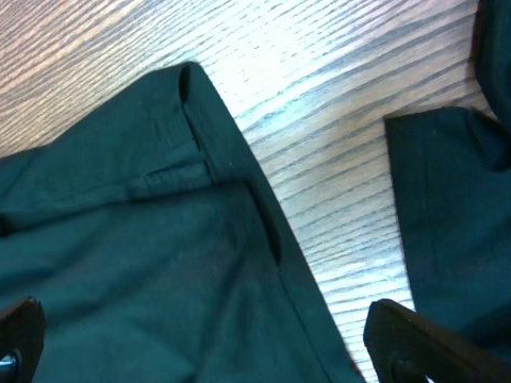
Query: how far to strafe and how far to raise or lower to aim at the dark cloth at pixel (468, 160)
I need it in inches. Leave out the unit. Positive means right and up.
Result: [+5.7, +0.3]
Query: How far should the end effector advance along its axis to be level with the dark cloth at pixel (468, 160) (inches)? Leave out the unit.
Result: 4.2
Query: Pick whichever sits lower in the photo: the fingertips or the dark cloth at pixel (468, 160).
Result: the fingertips
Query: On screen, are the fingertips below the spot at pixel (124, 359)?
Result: no
